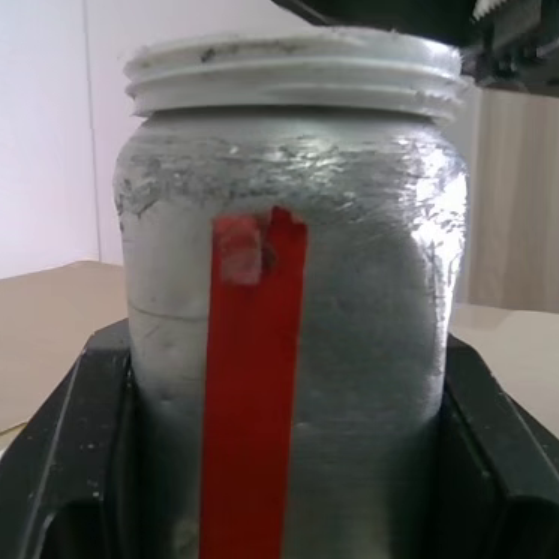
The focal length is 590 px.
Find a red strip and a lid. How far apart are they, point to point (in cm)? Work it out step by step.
Red strip: pixel (258, 258), depth ≈ 5.9 cm
Lid: pixel (321, 65), depth ≈ 5.8 cm
Gap in the image plane ≈ 2.0 cm
Depth gap = 5.9 - 5.8 = 0.1 cm
Total distance = √(gap in the image plane² + depth gap²) = √(2.0² + 0.1²) = 2.0 cm
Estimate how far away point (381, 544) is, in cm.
6.9
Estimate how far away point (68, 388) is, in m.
0.072
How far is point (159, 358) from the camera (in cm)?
6.8
